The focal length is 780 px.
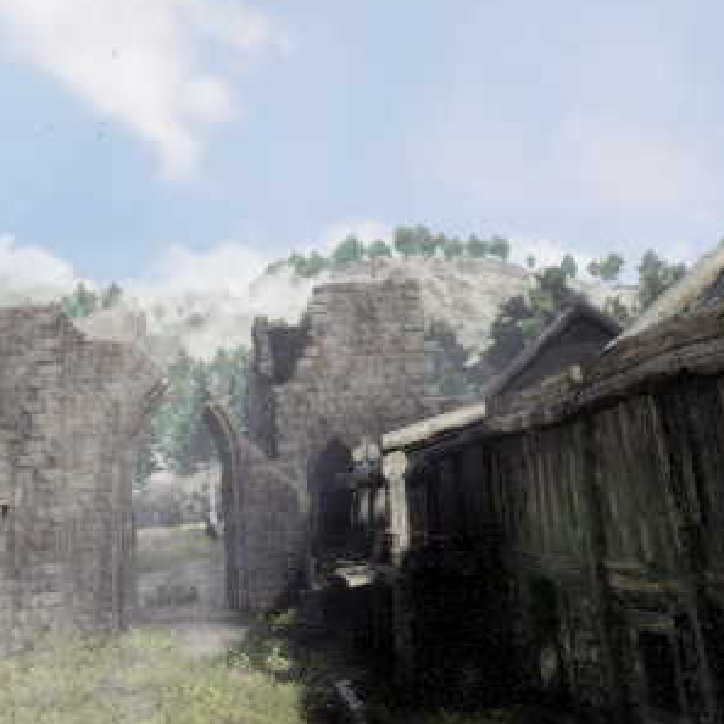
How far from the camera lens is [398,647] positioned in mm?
16104

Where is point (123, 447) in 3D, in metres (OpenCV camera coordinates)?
(-7.95, 2.66, 26.63)

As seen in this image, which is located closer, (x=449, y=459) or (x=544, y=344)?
(x=449, y=459)

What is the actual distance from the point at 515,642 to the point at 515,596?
860 mm

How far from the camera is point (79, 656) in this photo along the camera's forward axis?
2258cm

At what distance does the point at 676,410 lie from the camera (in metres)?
9.77

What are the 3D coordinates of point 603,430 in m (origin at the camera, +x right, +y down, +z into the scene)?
(3.59, 0.94, 11.81)

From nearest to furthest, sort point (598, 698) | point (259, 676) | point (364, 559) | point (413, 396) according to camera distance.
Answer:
point (598, 698), point (259, 676), point (364, 559), point (413, 396)

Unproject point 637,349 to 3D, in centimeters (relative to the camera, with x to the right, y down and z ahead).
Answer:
(373, -22, 1061)

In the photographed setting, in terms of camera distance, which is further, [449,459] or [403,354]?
[403,354]

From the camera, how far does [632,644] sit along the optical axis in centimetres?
1120

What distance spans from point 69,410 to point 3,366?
2.59 meters

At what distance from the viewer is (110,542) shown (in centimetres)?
2607

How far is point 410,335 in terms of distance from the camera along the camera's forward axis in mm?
29846

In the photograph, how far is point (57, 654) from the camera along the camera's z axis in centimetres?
2345

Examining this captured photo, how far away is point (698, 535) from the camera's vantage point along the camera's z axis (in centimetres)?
959

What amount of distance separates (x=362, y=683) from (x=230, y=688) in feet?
9.18

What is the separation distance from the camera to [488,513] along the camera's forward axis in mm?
16828

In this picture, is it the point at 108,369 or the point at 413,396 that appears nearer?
the point at 108,369

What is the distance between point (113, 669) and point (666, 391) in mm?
16072

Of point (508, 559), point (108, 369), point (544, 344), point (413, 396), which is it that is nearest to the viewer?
point (508, 559)

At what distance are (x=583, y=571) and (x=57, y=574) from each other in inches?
716

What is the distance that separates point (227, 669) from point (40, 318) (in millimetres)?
14054
